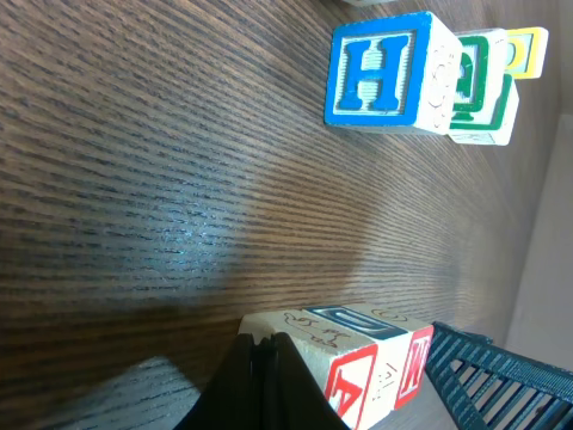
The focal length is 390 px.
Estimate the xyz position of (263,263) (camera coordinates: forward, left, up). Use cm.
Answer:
(11.4, 0.7, -1.4)

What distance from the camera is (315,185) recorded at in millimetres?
128

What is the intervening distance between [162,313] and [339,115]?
0.252ft

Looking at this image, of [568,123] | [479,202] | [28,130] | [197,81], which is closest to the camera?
[28,130]

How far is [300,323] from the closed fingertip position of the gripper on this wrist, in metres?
0.024

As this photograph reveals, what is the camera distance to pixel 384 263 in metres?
0.189

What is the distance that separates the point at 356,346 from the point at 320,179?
5.3 cm

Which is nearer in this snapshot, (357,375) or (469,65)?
(357,375)

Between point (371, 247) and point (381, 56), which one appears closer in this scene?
point (381, 56)

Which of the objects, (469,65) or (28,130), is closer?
(28,130)

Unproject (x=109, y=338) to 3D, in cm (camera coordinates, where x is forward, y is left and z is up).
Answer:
(7.7, 3.7, -2.5)

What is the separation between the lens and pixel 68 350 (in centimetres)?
7.1

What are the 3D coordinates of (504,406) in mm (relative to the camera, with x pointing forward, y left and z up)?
(153, -84, -74)

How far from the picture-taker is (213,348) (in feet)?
0.339

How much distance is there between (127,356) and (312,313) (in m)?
0.066

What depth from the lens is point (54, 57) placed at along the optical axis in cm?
6.0

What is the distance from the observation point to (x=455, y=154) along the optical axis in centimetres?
25.1

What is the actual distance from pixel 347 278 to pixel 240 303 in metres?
0.064

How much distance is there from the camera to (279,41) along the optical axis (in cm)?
10.1

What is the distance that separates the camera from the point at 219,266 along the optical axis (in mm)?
99

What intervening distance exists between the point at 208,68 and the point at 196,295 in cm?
5.3

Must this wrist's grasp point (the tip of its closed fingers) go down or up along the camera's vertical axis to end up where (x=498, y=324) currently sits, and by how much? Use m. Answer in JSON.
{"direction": "down", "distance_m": 0.133}

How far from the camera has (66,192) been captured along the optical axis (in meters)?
0.065

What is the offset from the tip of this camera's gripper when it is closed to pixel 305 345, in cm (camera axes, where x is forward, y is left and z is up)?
(0.5, -1.1, 0.0)

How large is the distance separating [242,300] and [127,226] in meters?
0.044

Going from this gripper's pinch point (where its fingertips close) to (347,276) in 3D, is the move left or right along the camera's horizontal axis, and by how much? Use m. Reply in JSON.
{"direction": "right", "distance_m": 0.031}

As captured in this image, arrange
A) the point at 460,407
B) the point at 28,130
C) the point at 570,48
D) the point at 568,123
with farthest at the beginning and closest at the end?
the point at 568,123 > the point at 570,48 > the point at 460,407 > the point at 28,130
